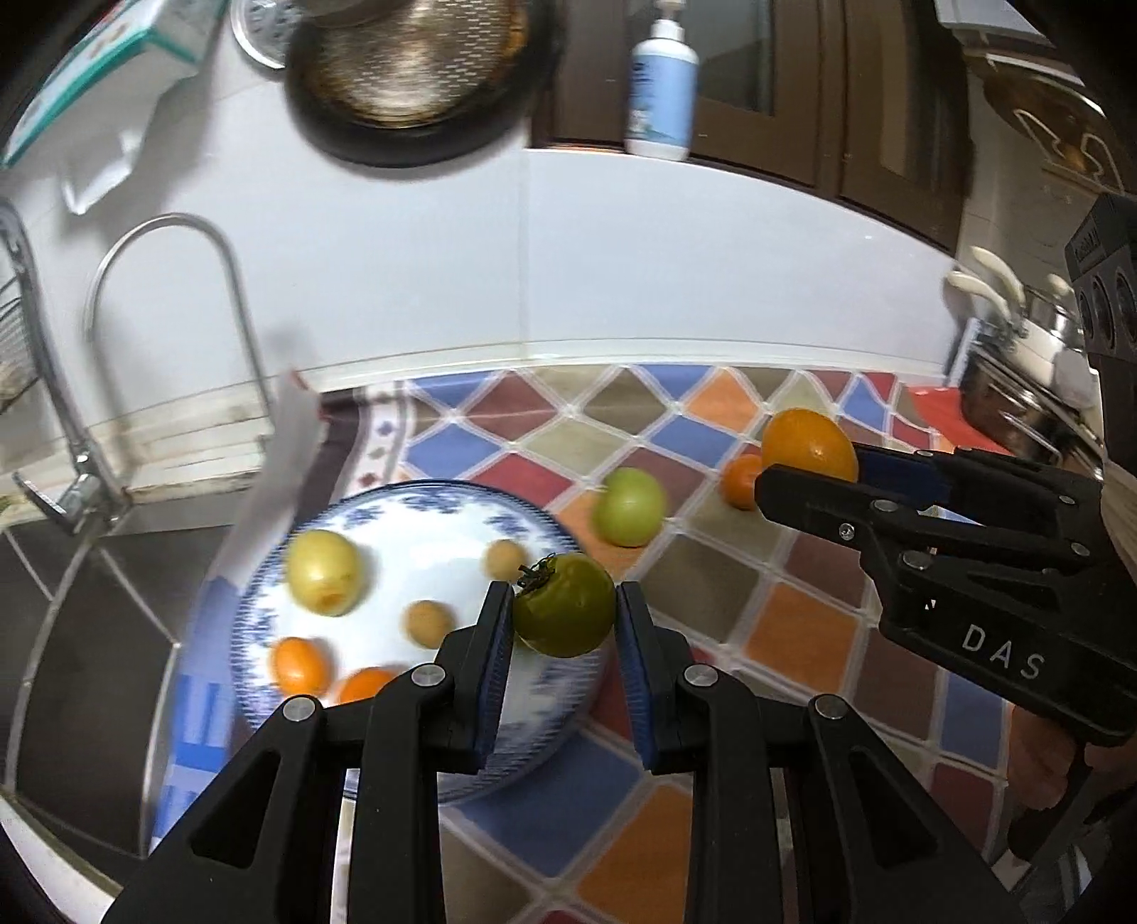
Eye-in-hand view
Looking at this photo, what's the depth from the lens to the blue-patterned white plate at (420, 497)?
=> 29.7 cm
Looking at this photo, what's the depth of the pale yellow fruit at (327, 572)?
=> 20.5 cm
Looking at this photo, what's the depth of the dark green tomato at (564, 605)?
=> 10.6 cm
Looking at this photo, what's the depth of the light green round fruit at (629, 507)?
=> 25.8 cm
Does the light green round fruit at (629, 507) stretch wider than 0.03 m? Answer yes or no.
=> yes
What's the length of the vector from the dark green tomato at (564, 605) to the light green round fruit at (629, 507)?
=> 15.8 cm
